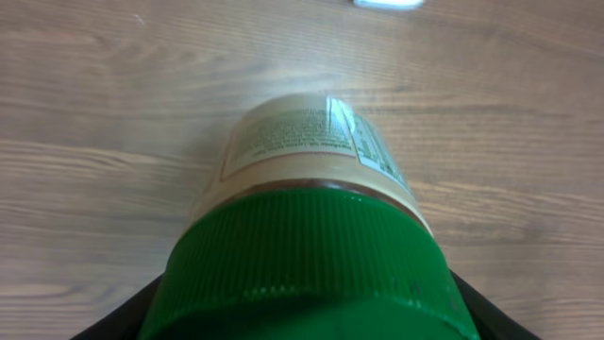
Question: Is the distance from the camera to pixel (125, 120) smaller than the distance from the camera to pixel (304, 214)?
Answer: No

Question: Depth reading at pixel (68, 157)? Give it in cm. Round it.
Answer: 34cm

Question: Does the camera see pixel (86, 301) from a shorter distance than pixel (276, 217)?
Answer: No

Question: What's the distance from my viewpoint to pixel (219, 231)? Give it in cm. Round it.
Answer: 6cm

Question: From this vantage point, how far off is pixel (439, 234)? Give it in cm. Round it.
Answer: 43cm

